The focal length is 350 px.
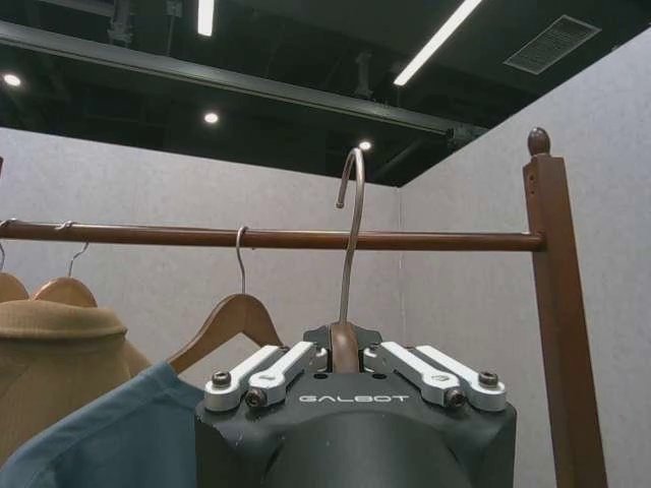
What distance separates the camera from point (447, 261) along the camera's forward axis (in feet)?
4.565

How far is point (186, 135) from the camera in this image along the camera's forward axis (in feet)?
10.514

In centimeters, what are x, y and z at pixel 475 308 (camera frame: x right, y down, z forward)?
(53.4, 28.1, 124.5)

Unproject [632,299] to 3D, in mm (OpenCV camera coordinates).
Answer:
(737, 169, 840)

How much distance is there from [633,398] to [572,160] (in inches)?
23.92

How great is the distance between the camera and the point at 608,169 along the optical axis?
900mm

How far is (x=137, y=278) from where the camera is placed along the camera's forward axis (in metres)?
0.980

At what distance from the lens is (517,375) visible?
1101 mm

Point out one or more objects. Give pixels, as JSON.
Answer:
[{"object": "metal hook", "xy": [355, 229]}]

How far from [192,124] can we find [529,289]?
3035 millimetres

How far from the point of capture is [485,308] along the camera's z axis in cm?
122.7

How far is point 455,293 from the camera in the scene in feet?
4.381

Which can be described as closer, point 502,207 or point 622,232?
point 622,232

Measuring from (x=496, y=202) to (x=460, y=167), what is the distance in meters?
0.241

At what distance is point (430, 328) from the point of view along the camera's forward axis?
1.430 metres

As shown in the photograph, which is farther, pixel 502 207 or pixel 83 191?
pixel 502 207

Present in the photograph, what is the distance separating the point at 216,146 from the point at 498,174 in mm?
2666
